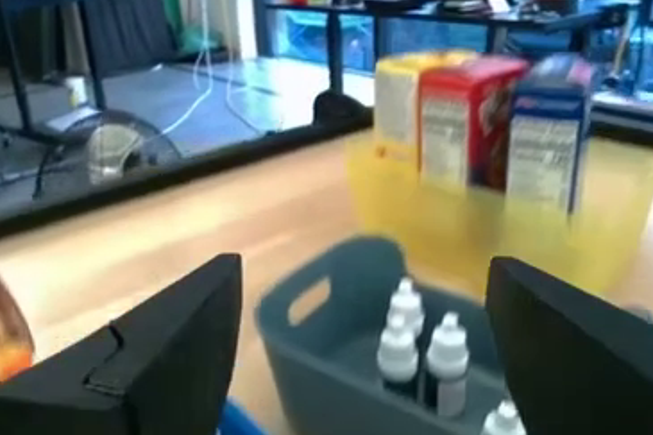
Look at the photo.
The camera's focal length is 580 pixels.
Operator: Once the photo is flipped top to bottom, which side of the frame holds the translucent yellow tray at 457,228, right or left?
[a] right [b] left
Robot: a
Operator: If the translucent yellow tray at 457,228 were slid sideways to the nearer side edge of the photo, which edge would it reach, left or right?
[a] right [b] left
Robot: a
